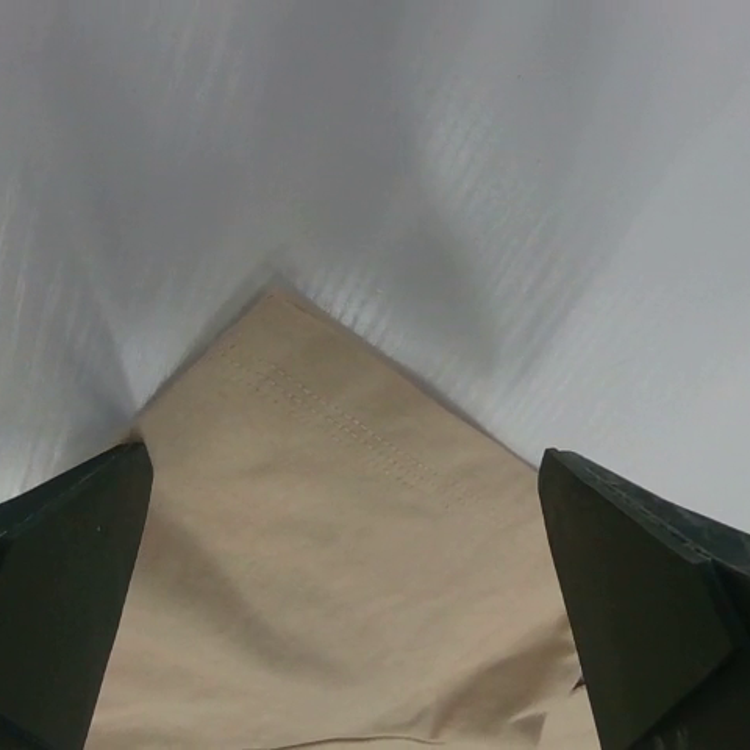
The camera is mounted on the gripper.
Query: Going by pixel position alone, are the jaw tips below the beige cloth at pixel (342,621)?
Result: no
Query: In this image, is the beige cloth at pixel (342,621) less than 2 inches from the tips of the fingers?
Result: no
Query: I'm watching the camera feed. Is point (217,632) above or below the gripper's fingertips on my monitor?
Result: below
